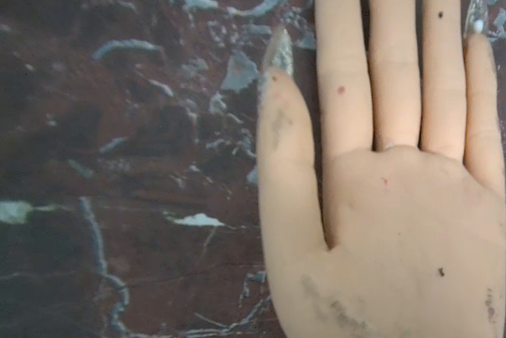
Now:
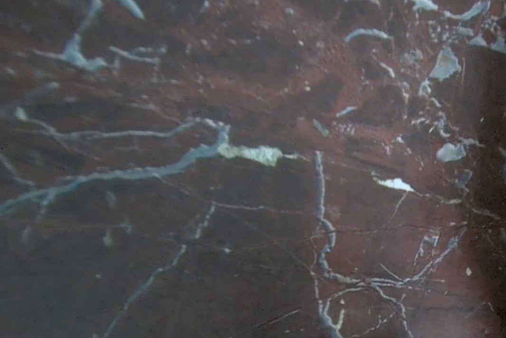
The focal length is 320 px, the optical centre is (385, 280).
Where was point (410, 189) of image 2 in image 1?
[219, 223]
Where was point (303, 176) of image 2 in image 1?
[68, 229]
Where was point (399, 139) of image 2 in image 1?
[193, 168]
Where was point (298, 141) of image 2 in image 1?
[52, 189]
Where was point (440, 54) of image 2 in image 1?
[231, 61]
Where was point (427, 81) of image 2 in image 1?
[219, 94]
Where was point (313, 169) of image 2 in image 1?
[81, 219]
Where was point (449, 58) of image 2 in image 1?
[243, 64]
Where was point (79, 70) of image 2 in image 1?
out of view
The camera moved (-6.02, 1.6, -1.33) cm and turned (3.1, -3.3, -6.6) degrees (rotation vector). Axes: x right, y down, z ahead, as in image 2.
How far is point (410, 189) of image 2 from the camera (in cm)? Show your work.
In image 1: (219, 223)
Lens distortion: small, but non-square pixels can throw off triangulation
Estimated depth ≈ 13.0 cm
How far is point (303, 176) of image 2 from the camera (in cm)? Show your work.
In image 1: (68, 229)
Lens distortion: small, but non-square pixels can throw off triangulation
Estimated depth ≈ 11.9 cm
